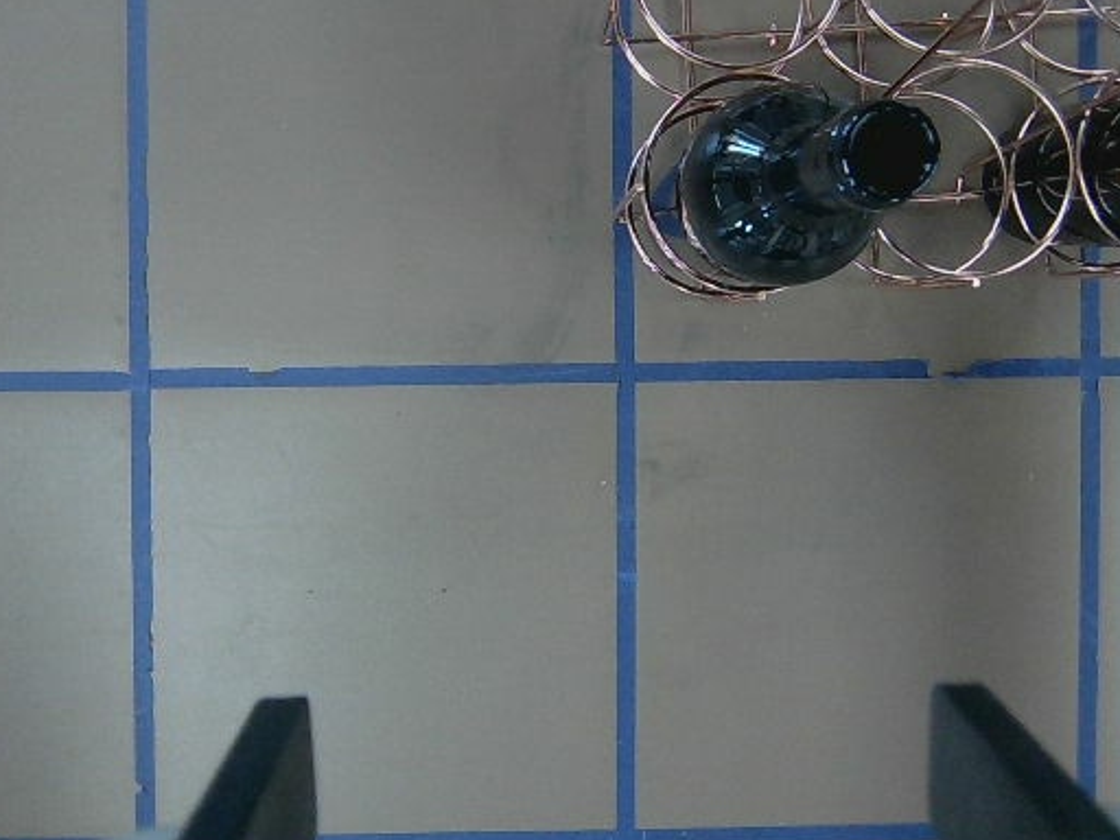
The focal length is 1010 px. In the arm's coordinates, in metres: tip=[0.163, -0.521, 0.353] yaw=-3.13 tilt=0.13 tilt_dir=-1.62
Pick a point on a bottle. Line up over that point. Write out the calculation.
Bottle: at (788, 176)
Where the gripper would land: (561, 481)
Offset right in the picture ≈ 0.068 m
Offset up in the picture ≈ 0.114 m
Picture right, in the arm's axes = (cos(yaw), sin(yaw)) = (cos(-3.13), sin(-3.13)) = (-1.000, -0.012)
Picture up, in the arm's axes = (-sin(yaw), cos(yaw)) = (0.012, -1.000)
Move = offset right × picture right + offset up × picture up = 0.068 × (-1.000, -0.012) + 0.114 × (0.012, -1.000) = (-0.067, -0.115) m
New position = tip + move = (0.163, -0.521) + (-0.067, -0.115) = (0.096, -0.636) m
Distance to move = √((-0.067)² + (-0.115)²) = 0.133 m
Lined up before the move (within 0.02 m)? 0.133 ≥ 0.02, so no
